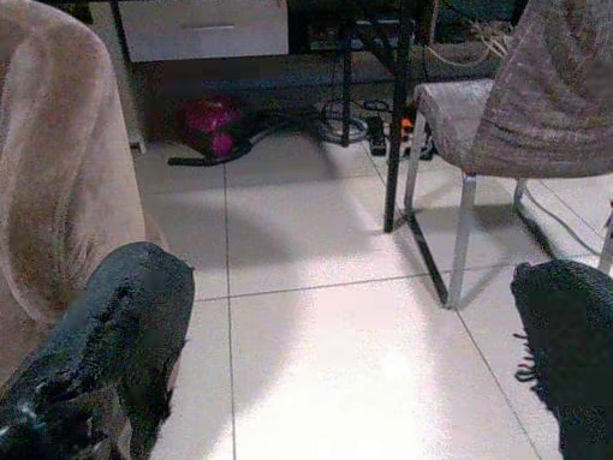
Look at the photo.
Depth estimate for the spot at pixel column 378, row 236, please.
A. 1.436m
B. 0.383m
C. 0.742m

A.

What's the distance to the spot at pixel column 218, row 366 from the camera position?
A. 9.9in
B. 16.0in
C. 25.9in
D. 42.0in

D.

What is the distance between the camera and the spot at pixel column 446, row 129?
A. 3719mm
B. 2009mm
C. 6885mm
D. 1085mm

D.

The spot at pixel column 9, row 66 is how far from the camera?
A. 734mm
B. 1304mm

A.

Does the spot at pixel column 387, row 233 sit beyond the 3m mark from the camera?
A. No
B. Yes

A.

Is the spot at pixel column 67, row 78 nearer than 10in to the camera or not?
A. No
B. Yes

A.

